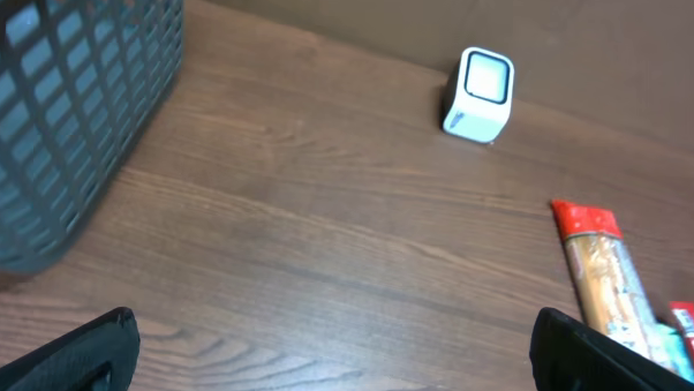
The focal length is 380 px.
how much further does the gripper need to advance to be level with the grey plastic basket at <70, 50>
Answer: Roughly 0.207 metres ahead of the tips.
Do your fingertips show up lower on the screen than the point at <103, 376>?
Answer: No.
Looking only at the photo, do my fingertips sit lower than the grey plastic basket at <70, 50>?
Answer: Yes.
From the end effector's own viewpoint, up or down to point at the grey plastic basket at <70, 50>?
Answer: Up, in the camera frame.
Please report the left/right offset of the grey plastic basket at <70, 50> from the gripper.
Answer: Roughly 0.182 metres to the left for the grey plastic basket at <70, 50>.
